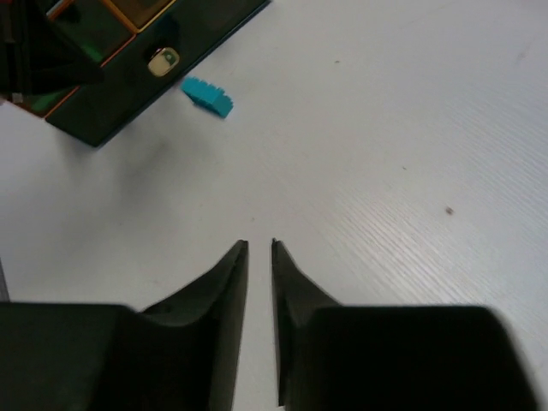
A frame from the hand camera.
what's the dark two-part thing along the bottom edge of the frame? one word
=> Gripper
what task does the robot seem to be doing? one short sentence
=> It seems to be picking up or sorting small toy bricks on a table.
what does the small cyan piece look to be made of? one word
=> Plastic
Which is closer: pixel (323, 271), the long cyan lego located at (208, 96)?
=> pixel (323, 271)
